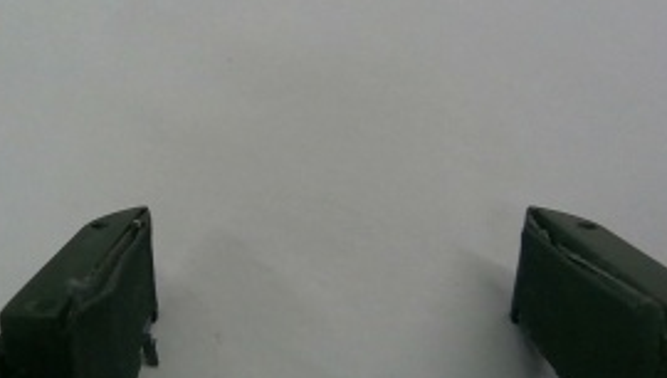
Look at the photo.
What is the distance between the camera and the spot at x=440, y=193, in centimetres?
That's 12.3 centimetres.
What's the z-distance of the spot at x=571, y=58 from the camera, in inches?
That's 5.9 inches.
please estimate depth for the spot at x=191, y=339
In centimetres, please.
It's roughly 10.1 centimetres from the lens.
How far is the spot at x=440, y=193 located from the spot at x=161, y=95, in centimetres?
That's roughly 7.2 centimetres.
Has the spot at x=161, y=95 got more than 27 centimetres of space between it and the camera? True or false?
false
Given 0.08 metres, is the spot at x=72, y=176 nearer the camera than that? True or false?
false
